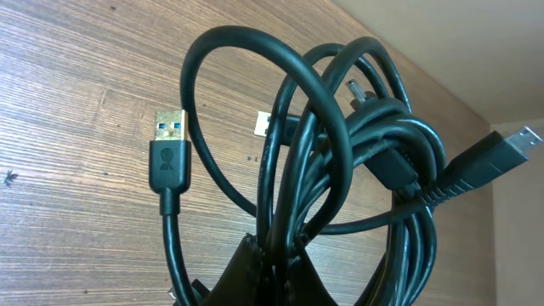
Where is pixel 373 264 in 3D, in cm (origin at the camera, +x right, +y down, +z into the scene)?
(16.9, 18.6, 45.9)

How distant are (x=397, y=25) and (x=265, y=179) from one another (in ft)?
1.793

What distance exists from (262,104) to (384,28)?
0.326 metres

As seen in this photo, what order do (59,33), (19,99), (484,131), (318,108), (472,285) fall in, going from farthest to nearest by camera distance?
(484,131) → (472,285) → (59,33) → (19,99) → (318,108)

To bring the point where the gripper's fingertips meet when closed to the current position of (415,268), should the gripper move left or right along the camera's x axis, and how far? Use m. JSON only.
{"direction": "right", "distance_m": 0.063}

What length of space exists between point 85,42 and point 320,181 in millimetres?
286

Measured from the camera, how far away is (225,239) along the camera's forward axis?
1.047 feet

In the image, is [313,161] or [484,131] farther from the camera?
[484,131]

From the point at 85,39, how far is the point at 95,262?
0.689 feet

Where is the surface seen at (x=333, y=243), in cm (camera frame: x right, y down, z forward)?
(9.2, 13.5, 41.3)

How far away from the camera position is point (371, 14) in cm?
49.5

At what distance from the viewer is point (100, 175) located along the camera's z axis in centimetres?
25.7

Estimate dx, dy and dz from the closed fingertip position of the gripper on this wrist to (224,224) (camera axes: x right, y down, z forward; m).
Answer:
(-0.055, 0.049, 0.225)

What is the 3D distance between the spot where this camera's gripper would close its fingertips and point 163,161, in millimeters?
49

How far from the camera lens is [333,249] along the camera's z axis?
41.2 centimetres

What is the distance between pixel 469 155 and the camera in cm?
10.5

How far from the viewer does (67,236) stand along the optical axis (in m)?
0.238

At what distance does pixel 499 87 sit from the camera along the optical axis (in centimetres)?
64.3

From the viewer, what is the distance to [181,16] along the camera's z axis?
0.320 meters

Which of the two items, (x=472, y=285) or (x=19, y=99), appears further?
(x=472, y=285)

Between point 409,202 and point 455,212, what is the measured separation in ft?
2.135

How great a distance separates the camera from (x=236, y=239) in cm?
32.7

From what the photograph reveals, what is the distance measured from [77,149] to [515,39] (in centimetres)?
70.1

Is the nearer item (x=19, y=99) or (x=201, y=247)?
(x=19, y=99)

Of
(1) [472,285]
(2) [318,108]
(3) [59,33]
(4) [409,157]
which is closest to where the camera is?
(2) [318,108]

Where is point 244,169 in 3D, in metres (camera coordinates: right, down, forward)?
(-0.035, 0.020, 0.343)

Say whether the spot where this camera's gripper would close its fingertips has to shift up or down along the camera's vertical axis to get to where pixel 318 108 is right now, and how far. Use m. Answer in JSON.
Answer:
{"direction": "up", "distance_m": 0.046}
